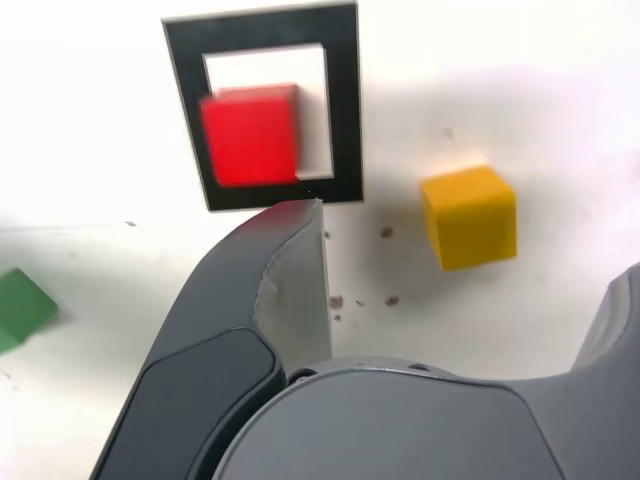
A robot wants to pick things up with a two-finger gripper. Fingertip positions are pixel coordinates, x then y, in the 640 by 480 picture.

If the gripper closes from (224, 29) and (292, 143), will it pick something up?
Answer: No

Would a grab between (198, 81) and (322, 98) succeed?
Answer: Yes

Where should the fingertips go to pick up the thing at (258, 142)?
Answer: [[201, 134], [323, 121]]

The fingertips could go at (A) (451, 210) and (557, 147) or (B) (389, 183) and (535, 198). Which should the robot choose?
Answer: B

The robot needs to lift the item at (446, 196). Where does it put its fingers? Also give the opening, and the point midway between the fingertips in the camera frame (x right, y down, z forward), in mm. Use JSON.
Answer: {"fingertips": [[392, 191], [526, 230]], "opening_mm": 86, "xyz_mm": [84, -17, 226]}

